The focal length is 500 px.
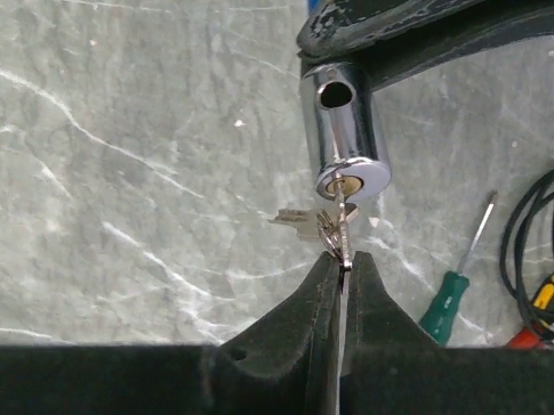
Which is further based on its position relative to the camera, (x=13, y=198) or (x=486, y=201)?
(x=486, y=201)

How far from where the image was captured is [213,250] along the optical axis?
1.107ft

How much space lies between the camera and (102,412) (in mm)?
34

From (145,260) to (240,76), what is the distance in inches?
5.05

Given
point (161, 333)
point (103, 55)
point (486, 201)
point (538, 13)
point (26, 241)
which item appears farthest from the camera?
point (486, 201)

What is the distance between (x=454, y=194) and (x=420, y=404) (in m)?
0.369

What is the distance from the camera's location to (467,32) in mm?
148

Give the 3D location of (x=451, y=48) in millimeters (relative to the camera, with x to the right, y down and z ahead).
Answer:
(56, -52, 153)

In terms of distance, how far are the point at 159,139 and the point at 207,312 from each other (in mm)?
122

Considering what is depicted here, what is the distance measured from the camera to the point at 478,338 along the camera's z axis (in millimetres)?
432

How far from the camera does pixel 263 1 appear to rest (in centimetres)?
29.6

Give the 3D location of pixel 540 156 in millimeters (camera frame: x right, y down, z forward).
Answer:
(222, -43, 387)

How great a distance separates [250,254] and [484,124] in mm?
202

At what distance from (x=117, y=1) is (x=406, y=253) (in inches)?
10.07

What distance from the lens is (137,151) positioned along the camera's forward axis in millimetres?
306

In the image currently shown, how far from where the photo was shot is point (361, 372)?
33 mm

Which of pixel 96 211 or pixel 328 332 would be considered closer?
pixel 328 332

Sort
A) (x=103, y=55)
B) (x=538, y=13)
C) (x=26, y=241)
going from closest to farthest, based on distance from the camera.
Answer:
(x=538, y=13) → (x=103, y=55) → (x=26, y=241)

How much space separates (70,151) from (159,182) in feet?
0.163

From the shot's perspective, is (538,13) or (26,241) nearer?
(538,13)

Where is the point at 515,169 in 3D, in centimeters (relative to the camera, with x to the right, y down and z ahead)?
(19.7, -3.2, 38.4)

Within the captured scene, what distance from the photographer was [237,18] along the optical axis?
296 millimetres

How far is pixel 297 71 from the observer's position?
0.313 m
